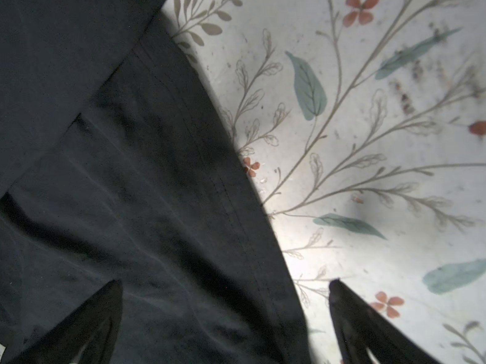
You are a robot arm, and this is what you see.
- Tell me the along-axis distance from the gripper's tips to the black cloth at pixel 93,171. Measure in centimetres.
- 9.3 centimetres along the approach axis.
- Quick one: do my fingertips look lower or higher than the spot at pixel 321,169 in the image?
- The fingertips are lower in the image.
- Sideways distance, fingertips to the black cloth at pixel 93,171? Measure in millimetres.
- Probably 106 millimetres left.
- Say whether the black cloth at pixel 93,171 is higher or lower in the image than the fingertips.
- The black cloth at pixel 93,171 is higher in the image.
